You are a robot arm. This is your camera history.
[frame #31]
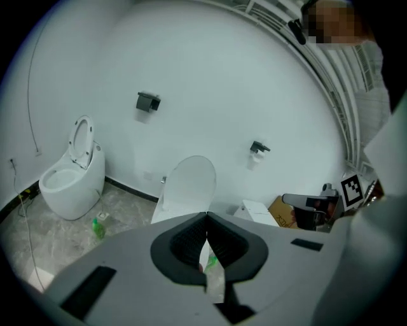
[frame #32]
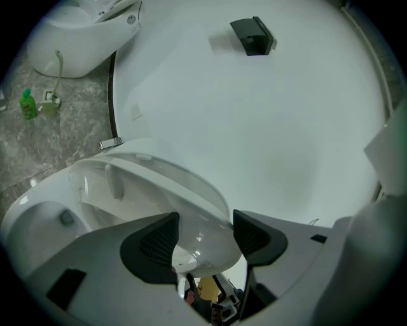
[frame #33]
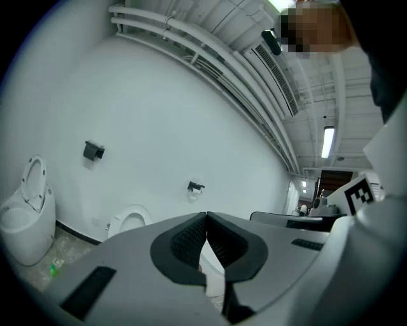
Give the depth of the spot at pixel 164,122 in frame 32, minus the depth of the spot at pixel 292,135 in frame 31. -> -17.5 inches
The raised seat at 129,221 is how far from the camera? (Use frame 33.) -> 21.2 inches
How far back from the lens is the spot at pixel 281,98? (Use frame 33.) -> 40.6 inches
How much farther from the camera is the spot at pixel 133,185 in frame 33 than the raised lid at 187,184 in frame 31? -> 6.3 inches
